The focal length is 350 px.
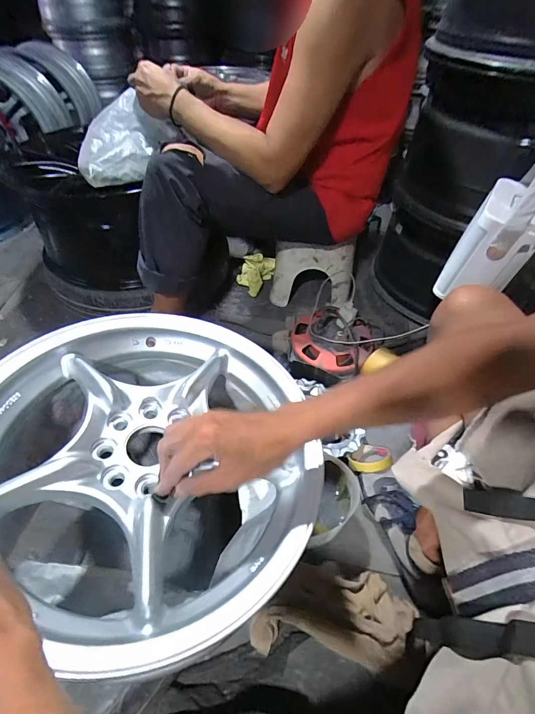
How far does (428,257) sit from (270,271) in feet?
1.57

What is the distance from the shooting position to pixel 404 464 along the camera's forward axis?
0.49 metres

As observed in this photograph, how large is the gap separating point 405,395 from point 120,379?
16.91 inches

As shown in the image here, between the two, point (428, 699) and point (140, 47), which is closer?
point (428, 699)

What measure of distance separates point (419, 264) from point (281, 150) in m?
0.50

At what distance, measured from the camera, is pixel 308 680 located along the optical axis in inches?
20.05

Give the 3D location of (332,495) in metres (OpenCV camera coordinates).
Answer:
(0.122, 0.260, 0.651)

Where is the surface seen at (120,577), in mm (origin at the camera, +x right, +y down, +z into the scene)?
(-181, 271, 429)

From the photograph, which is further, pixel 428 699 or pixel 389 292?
pixel 389 292

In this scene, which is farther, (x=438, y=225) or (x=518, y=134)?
(x=438, y=225)

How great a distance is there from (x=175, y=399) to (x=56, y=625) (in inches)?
9.69

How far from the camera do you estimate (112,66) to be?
64.99 inches

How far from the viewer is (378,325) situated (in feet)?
3.38

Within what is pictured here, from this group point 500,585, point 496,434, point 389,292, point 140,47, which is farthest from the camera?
point 140,47

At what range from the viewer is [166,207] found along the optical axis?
2.132 ft

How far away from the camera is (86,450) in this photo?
1.292 ft

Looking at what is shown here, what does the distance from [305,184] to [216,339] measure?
1.322ft

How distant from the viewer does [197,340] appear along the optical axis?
53.8 centimetres

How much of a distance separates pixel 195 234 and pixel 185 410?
397 millimetres

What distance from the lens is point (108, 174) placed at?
2.212ft

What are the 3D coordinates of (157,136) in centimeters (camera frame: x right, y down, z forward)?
(-23.3, -46.8, 73.9)

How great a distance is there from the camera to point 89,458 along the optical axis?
15.21 inches

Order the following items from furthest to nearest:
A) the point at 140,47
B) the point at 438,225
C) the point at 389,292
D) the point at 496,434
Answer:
the point at 140,47
the point at 389,292
the point at 438,225
the point at 496,434
